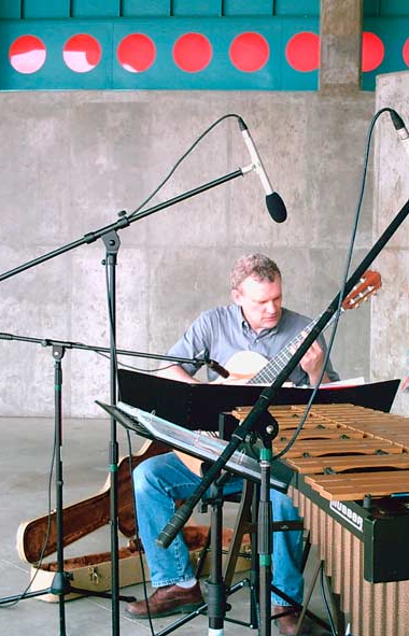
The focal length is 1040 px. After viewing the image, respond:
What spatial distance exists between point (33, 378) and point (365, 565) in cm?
798

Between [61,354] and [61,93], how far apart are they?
21.9 feet

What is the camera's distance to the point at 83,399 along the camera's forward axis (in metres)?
9.94

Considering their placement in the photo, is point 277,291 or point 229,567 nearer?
point 229,567

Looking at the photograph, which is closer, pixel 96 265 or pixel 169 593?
pixel 169 593

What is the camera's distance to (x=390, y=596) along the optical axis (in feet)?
8.44

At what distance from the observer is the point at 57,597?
434 centimetres

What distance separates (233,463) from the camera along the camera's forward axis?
8.33 feet

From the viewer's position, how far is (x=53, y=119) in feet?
32.8

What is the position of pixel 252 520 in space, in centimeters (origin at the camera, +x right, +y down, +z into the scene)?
(17, 71, 365)

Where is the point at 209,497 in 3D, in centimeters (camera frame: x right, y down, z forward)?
(1, 43, 251)

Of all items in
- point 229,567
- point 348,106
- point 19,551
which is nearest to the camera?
point 229,567

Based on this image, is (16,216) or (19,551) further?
(16,216)

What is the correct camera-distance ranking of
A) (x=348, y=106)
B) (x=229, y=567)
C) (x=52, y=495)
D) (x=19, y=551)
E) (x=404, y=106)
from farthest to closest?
(x=348, y=106), (x=404, y=106), (x=52, y=495), (x=19, y=551), (x=229, y=567)

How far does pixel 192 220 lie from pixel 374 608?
24.1 feet

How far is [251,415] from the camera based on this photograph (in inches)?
97.7

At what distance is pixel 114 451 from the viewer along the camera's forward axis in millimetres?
3309

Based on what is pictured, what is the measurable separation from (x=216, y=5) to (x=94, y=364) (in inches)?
146

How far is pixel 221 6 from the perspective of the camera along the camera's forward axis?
10.2 m

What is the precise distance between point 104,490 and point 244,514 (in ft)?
3.81

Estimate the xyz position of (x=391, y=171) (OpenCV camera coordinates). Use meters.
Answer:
(1.39, -1.09, 7.71)

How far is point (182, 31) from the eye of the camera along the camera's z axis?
10.2 m

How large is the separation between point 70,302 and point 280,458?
7236 mm
